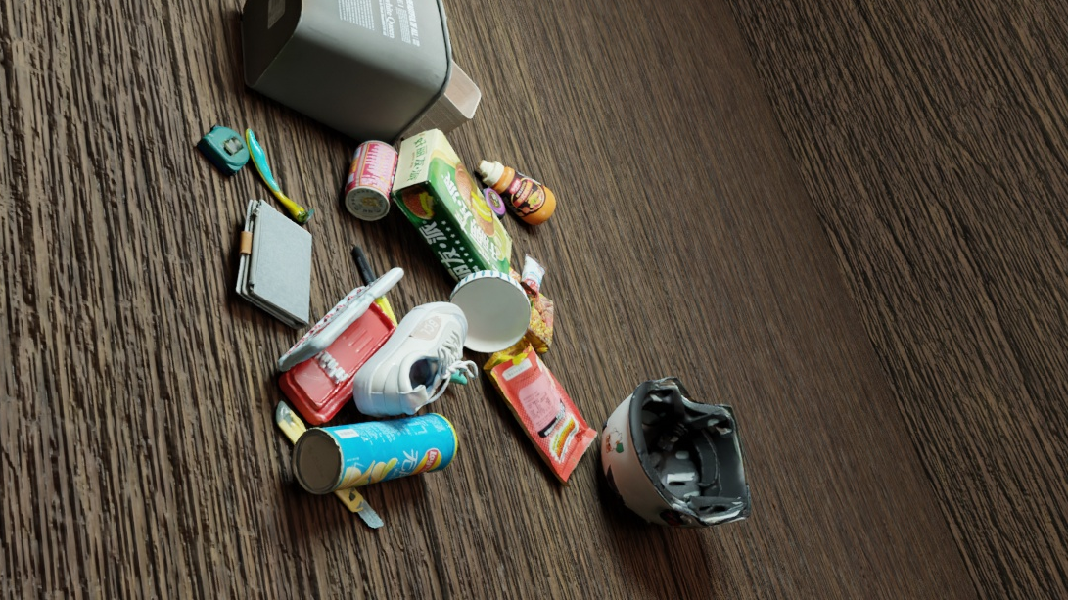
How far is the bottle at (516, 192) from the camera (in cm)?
149.4
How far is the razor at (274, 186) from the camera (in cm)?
110.9
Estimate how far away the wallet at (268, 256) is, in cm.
104.4
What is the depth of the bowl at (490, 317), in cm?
125.9
